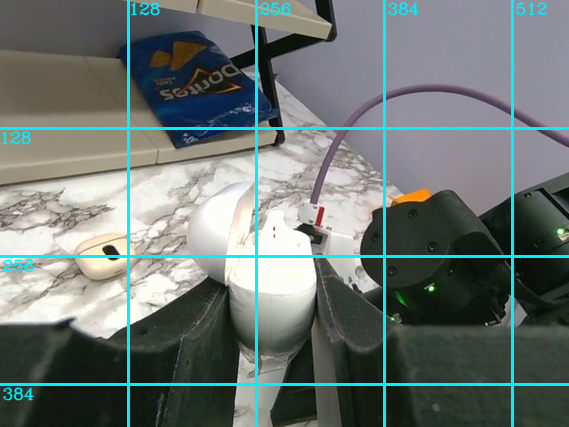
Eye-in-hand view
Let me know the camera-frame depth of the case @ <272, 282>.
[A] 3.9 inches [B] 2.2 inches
[A] 3.9 inches
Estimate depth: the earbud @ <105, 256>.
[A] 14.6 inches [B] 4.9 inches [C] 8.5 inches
[A] 14.6 inches
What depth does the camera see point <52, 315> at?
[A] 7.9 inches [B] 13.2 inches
[B] 13.2 inches
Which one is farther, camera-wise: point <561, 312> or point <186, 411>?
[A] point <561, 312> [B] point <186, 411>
[A] point <561, 312>
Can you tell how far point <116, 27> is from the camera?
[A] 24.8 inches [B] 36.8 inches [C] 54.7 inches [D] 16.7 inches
[A] 24.8 inches
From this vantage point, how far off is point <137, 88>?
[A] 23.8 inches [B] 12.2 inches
[A] 23.8 inches
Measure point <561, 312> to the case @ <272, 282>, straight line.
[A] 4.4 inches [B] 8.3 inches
[B] 8.3 inches
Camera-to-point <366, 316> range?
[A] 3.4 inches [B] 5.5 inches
[A] 3.4 inches
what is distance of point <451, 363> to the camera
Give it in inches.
1.2 inches
